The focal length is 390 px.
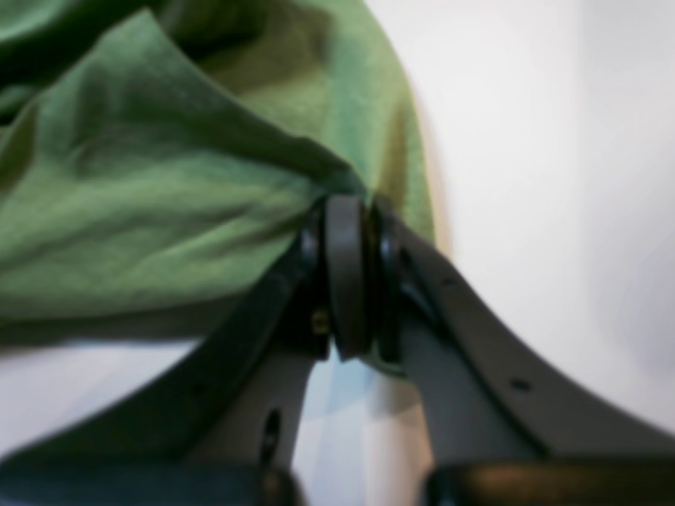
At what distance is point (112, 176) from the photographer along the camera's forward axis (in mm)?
137

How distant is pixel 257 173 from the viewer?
0.14 m

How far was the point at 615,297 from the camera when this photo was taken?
14.1 cm

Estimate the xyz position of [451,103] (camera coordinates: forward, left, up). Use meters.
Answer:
(0.152, -0.046, 0.060)

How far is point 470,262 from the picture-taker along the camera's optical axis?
145mm

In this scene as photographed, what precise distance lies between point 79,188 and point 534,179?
0.544ft

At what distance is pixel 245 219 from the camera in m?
0.13

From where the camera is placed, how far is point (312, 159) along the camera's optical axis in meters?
0.13

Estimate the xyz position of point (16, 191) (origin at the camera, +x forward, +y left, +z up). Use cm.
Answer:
(13.8, 10.9, 2.1)

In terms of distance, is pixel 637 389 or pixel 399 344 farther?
pixel 637 389

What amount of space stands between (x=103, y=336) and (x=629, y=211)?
21.2 cm

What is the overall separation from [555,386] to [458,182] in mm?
106

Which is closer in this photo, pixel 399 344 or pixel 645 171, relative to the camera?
pixel 399 344

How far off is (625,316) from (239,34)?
0.591 feet

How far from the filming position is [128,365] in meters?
0.15

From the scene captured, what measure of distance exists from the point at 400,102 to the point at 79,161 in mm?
112

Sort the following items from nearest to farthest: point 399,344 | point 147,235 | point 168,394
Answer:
point 168,394 → point 399,344 → point 147,235

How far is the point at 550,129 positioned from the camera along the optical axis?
0.489ft

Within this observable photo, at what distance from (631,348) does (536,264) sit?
48 mm

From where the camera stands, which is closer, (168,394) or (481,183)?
(168,394)

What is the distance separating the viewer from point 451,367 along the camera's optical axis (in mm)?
68

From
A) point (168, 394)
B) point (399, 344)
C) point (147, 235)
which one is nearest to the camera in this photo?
point (168, 394)

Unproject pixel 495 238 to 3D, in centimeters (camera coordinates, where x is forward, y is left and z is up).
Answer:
(14.6, -6.2, 0.6)
